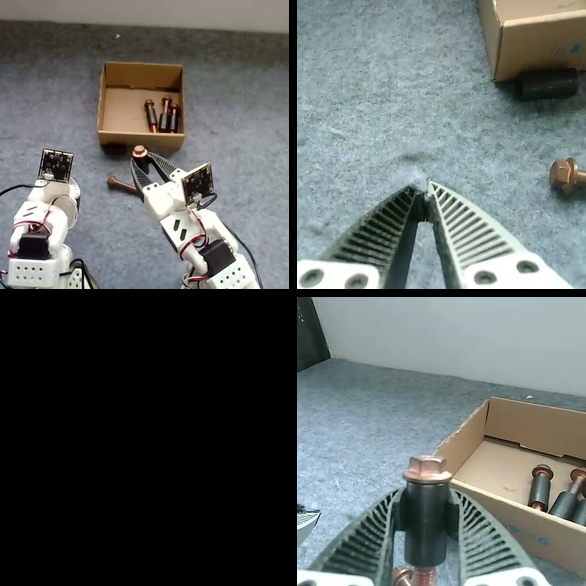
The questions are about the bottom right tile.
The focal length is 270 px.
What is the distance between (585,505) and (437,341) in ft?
1.339

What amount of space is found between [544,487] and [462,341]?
337 millimetres

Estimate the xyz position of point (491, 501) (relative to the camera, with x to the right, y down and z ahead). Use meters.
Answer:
(0.039, 0.047, 0.211)

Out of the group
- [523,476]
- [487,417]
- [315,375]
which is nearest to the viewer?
[523,476]

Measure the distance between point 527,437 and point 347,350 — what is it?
1.796 ft

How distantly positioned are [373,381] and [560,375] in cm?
36.3

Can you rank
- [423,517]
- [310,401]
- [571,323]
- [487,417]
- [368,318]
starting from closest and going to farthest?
[423,517], [487,417], [571,323], [310,401], [368,318]

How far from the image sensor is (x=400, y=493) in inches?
4.50

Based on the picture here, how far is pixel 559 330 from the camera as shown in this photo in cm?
40.0

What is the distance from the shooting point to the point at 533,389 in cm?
46.0

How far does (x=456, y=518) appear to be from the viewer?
109 millimetres

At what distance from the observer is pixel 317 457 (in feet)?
1.207

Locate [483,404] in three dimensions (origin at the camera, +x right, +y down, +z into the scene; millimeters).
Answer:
(53, -46, 335)

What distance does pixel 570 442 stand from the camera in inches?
11.72

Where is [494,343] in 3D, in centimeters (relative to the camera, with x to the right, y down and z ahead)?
(9.1, -16.8, 46.6)

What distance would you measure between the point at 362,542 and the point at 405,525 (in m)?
0.028

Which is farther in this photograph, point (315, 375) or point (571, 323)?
point (315, 375)

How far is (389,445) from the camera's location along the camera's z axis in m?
0.372

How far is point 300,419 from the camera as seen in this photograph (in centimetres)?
46.7

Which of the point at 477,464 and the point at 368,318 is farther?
the point at 368,318

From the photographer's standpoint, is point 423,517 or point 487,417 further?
point 487,417

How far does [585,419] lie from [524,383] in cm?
20.4

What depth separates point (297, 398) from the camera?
540mm
